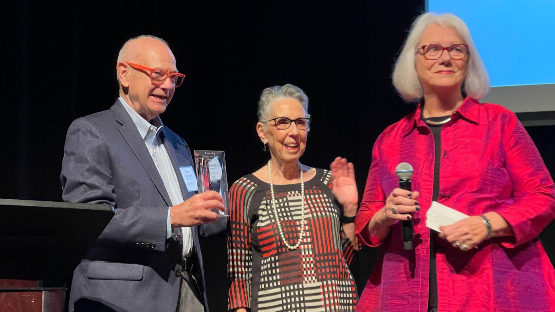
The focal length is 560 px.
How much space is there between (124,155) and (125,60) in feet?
1.73

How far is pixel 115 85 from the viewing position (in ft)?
13.1

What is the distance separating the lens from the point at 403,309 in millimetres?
1968

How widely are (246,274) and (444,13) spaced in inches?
54.7

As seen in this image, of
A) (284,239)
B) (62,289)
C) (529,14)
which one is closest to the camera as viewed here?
(62,289)

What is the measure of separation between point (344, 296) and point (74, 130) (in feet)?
4.36

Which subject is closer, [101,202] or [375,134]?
[101,202]

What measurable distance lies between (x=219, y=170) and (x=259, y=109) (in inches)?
24.3

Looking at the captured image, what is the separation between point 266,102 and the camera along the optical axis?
8.95ft

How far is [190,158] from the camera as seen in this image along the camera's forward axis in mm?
2775

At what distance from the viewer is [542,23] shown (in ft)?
9.99

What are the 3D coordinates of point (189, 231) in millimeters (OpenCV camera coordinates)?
(-377, 322, 2410)

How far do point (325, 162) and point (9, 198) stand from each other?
78.3 inches

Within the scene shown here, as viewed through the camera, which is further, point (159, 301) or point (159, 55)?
point (159, 55)

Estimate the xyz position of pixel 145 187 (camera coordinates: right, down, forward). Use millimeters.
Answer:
(-533, 127, 2271)

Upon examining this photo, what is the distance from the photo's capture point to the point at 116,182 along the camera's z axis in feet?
7.34

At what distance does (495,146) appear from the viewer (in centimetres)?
198

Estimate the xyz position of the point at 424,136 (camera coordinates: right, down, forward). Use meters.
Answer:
(0.56, -0.07, 2.14)

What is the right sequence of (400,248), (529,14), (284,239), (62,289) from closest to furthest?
1. (62,289)
2. (400,248)
3. (284,239)
4. (529,14)

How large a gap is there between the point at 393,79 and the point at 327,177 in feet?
1.88

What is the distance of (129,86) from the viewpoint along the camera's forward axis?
2.54 metres

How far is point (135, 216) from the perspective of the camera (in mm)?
2129
